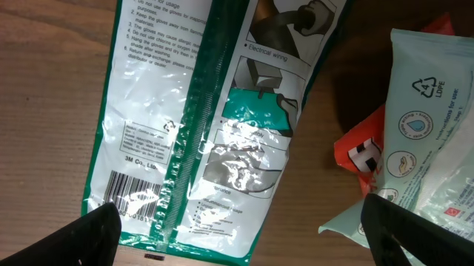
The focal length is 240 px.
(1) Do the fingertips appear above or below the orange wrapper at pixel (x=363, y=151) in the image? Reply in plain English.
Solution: In the image, the fingertips are below the orange wrapper at pixel (x=363, y=151).
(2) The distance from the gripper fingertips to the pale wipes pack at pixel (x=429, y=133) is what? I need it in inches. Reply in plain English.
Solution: Roughly 3.8 inches.
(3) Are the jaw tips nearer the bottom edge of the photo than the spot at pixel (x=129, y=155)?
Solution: Yes.
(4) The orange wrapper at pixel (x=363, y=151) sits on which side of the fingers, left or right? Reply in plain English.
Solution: Pretty sure it's right.
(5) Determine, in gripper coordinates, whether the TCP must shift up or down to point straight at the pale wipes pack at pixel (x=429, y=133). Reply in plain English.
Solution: Go up.
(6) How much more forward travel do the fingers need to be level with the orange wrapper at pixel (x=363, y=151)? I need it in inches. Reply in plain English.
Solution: Around 2.0 inches to go.
